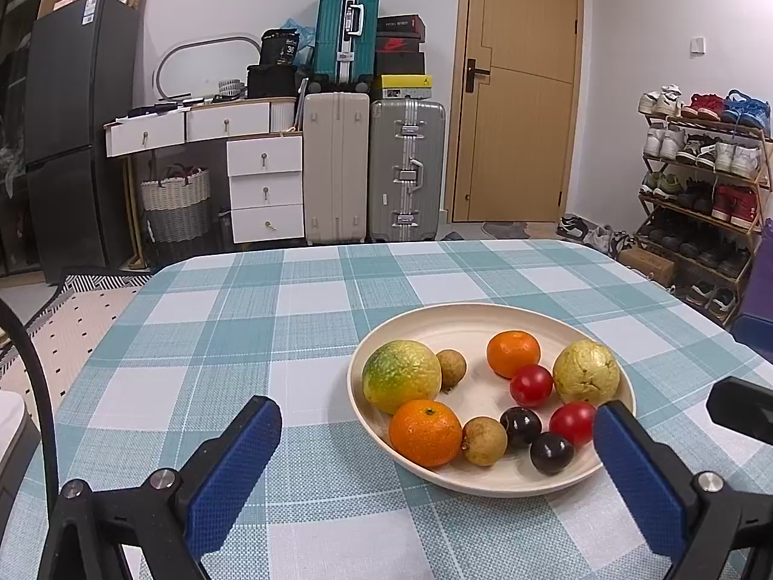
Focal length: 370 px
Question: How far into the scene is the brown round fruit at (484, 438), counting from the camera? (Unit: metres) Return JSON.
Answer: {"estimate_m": 0.221}

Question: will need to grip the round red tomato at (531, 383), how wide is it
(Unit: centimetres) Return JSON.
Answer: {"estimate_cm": 3.4}

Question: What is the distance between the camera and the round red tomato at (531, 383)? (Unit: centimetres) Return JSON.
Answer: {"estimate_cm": 27.3}

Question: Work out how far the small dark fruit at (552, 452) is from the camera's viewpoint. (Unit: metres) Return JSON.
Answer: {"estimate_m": 0.213}

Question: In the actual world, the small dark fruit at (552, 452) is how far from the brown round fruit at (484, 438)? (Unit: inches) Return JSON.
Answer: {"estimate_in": 1.8}

